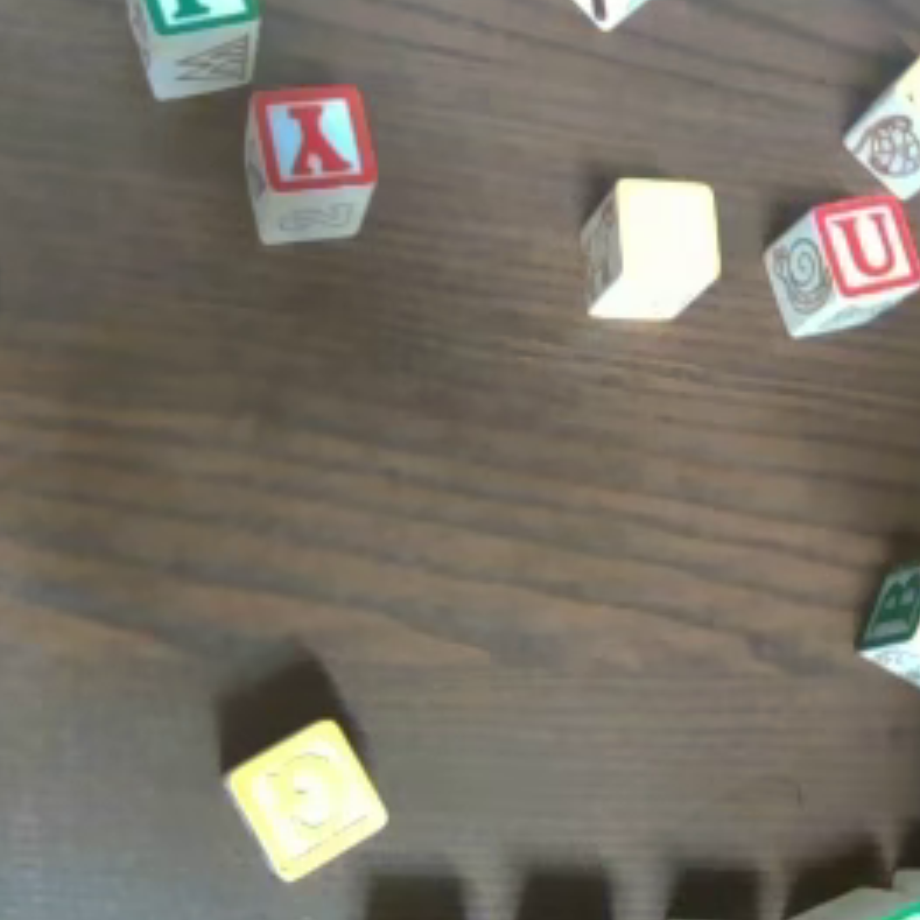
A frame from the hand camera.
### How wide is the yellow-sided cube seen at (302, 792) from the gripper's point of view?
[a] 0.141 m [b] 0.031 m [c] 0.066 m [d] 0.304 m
b

